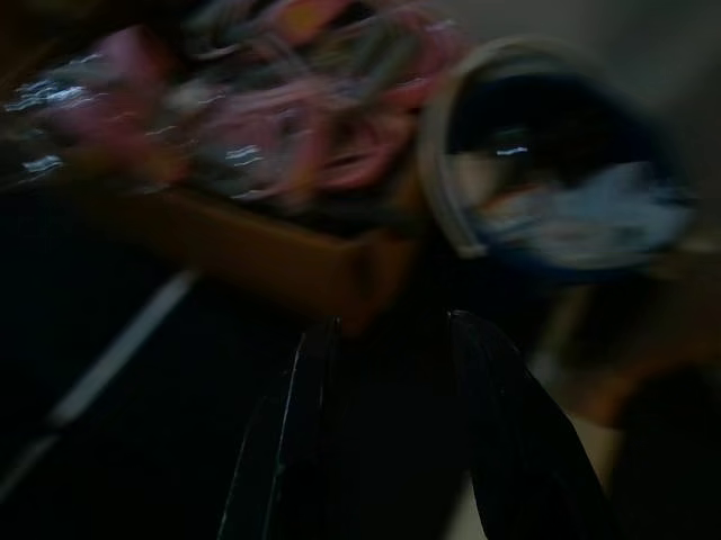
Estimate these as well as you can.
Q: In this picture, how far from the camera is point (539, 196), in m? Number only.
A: 0.60
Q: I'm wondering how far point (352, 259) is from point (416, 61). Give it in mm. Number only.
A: 247
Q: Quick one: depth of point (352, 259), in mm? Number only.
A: 502
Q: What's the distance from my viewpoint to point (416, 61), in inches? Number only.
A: 21
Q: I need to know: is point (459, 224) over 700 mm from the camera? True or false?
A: false
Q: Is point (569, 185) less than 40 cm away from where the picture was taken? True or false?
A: false
